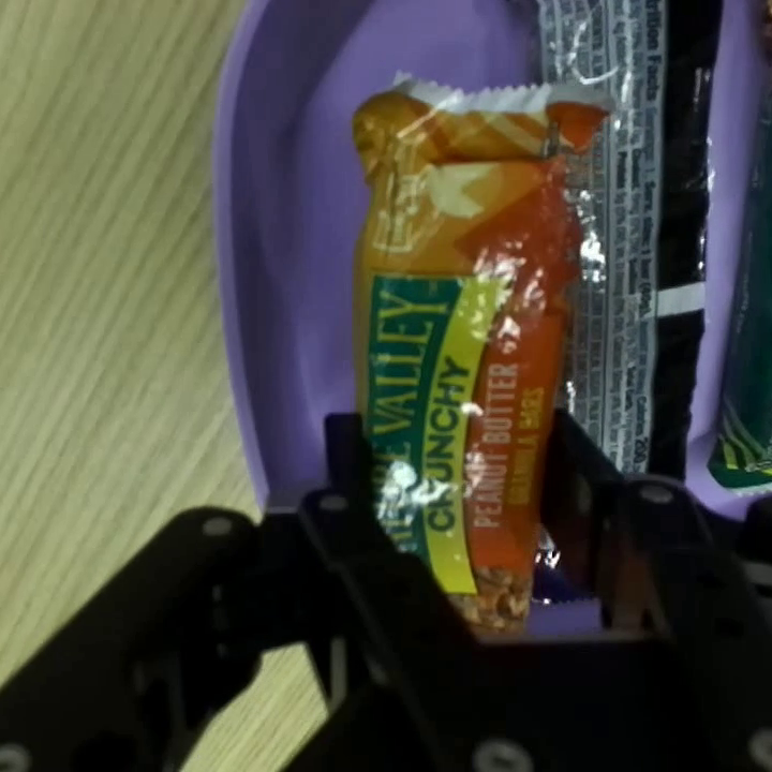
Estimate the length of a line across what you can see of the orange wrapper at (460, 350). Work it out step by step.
Physical span ≈ 3.9 cm
Opposite edges: (355, 334), (562, 366)
Apparent span = √((562 - 355)² + (366 - 334)²) = 209 px
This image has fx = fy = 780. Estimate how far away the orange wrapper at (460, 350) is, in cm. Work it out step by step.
Depth = focal length · physical span / apparent span = 780 · 3.9 / 209 = 14.6 cm
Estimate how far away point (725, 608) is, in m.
0.09
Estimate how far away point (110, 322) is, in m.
0.19
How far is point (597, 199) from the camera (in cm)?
16.7
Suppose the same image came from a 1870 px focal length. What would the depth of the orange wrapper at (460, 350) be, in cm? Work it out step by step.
Depth = focal length · physical span / apparent span = 1870 · 3.9 / 209 = 34.9 cm
